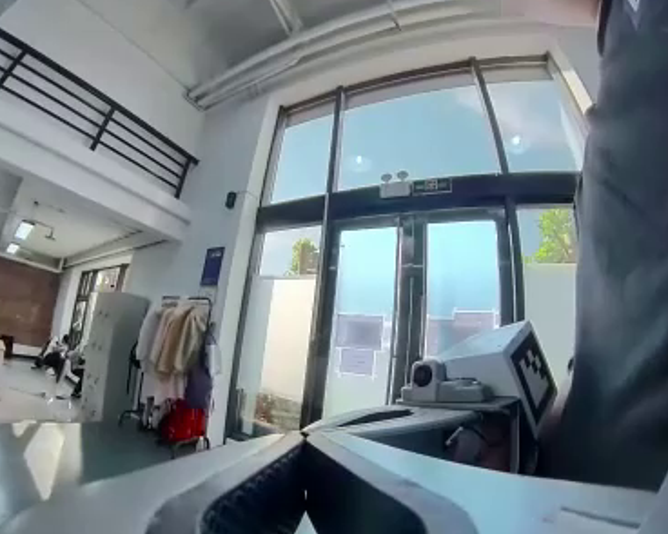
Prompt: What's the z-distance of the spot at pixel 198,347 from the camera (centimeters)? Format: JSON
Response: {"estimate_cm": 224.4}

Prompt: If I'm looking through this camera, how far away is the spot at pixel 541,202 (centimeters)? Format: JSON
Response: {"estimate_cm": 199.9}

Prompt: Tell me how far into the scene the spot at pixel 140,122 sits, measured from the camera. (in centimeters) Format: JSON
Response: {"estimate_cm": 285.9}

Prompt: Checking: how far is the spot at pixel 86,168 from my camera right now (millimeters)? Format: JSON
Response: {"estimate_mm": 2109}

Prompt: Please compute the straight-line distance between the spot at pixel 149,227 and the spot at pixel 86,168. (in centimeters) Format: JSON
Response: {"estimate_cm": 101.6}

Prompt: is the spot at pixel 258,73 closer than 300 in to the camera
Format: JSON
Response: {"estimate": true}

